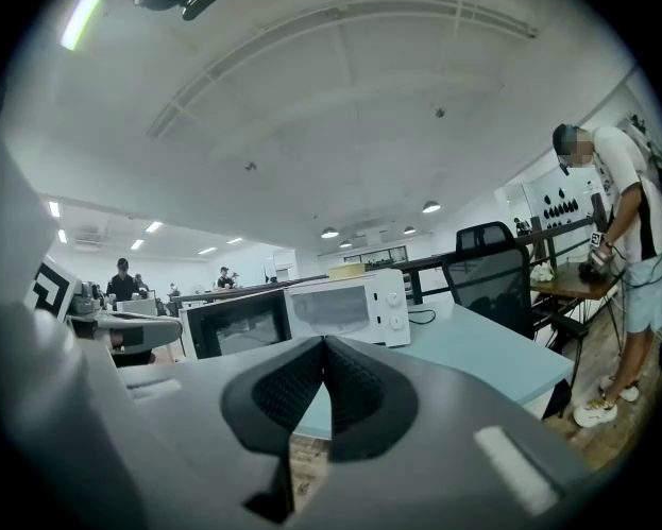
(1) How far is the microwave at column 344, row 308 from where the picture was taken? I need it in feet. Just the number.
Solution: 2.2
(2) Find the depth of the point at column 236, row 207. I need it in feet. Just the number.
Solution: 10.1
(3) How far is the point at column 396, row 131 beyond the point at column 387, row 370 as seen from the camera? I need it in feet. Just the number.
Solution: 7.4
